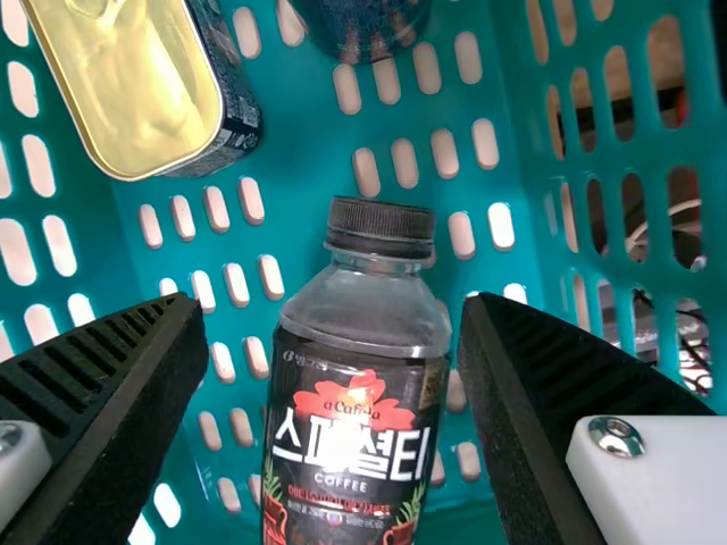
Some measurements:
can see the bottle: True
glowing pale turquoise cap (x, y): No glowing pale turquoise cap in view
